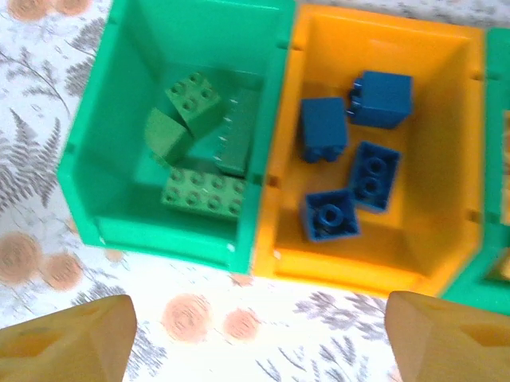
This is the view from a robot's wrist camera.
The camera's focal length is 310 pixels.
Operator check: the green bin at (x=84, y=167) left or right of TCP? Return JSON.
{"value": "left"}
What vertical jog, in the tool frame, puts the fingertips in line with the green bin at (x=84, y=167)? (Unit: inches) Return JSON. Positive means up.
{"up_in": 0.2}
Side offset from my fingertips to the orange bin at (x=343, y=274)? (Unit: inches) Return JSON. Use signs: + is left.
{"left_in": -2.2}
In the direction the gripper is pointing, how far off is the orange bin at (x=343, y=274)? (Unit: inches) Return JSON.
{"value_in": 3.6}
